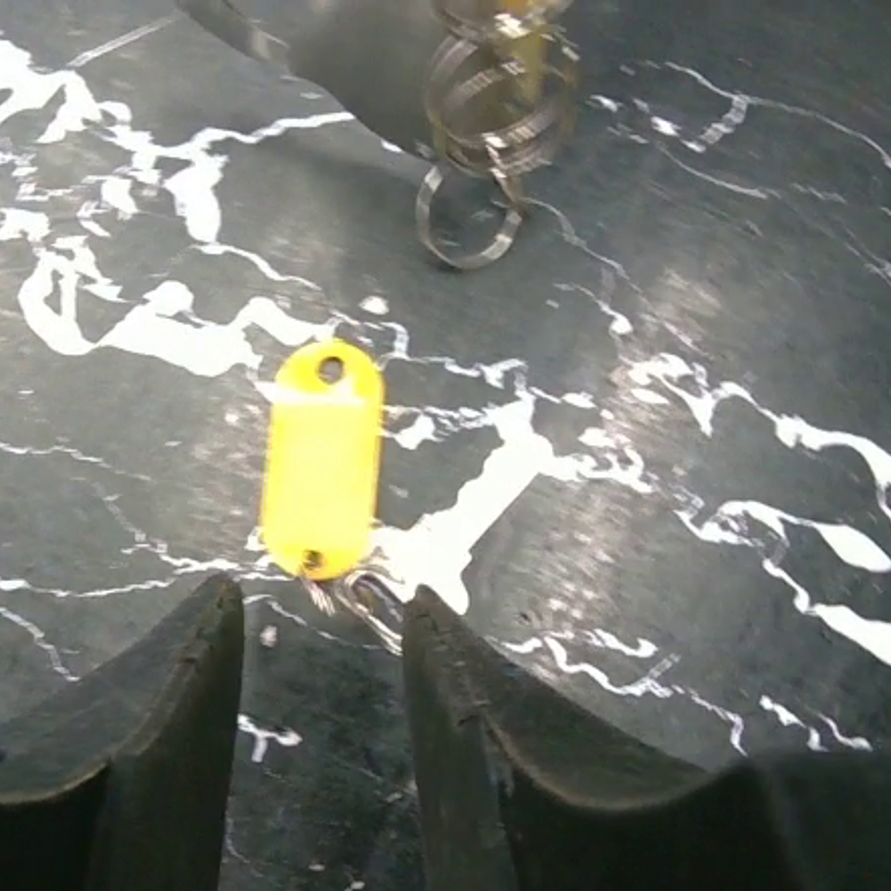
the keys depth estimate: 178 mm
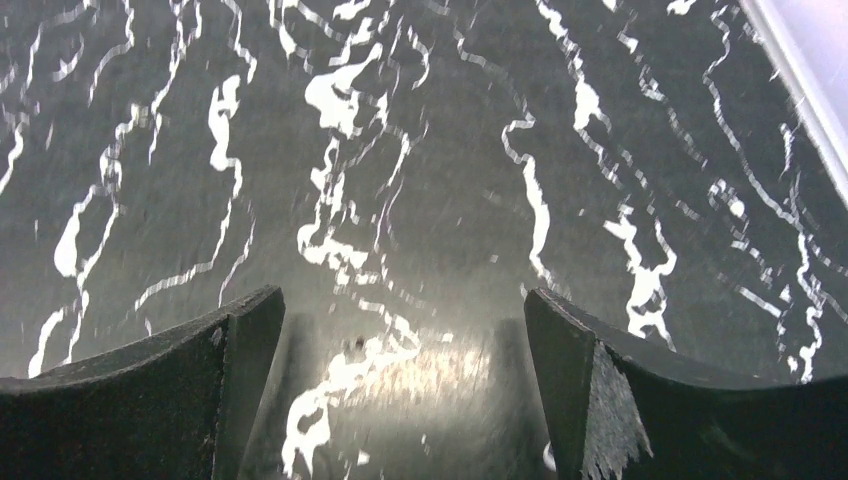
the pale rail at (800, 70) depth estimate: 233 mm
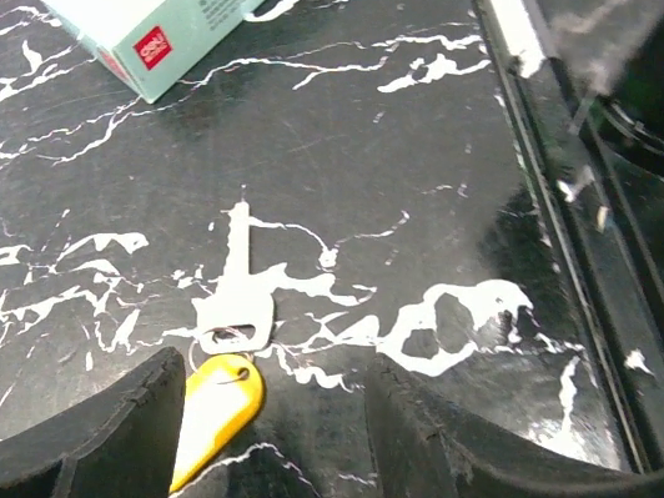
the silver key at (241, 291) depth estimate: 173 mm
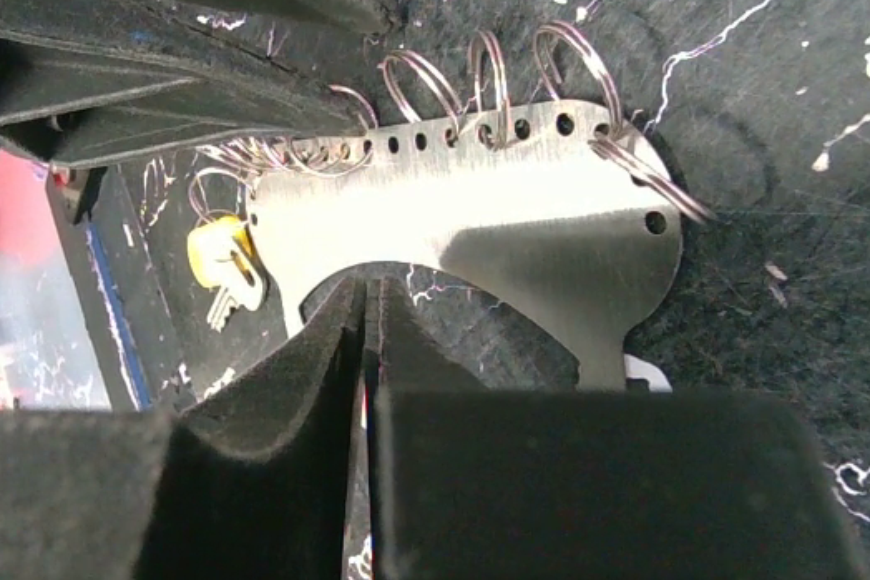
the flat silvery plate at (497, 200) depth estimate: 150 mm
